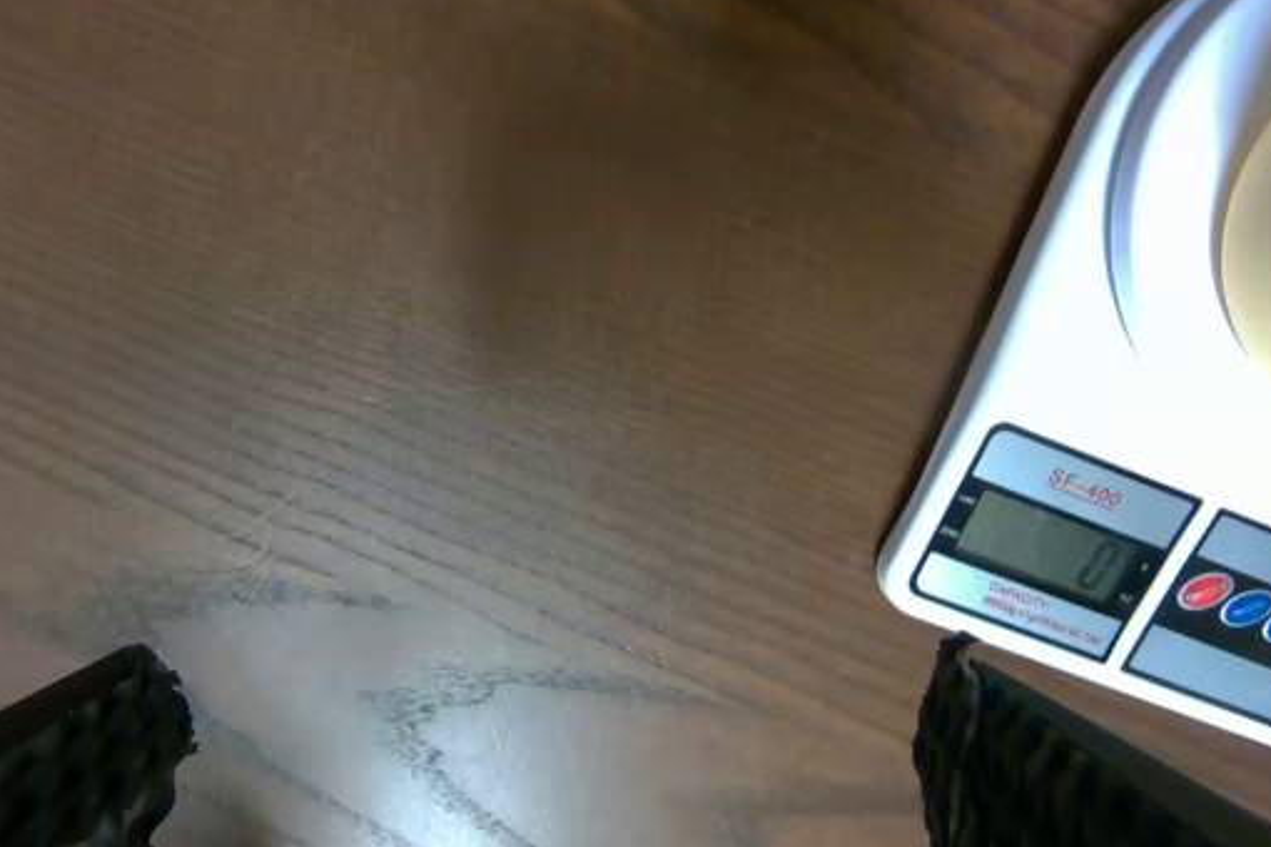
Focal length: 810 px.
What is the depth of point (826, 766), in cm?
25.6
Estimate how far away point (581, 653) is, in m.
0.25
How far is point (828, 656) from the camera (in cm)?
25.1
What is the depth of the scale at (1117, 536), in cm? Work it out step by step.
Real size ≈ 18.0 cm
Opposite edges: (1113, 61), (1113, 688)
Size in the image = 688 − 61 = 627 px
Depth = focal length × real size ÷ size in the image = 810 × 18.0 ÷ 627 = 23.3 cm
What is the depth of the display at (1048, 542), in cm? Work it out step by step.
Real size ≈ 1.9 cm
Opposite edges: (1035, 580), (1058, 517)
Size in the image = √((1058 − 1035)² + (580 − 517)²) = 67 px
Depth = focal length × real size ÷ size in the image = 810 × 1.9 ÷ 67 = 23.0 cm
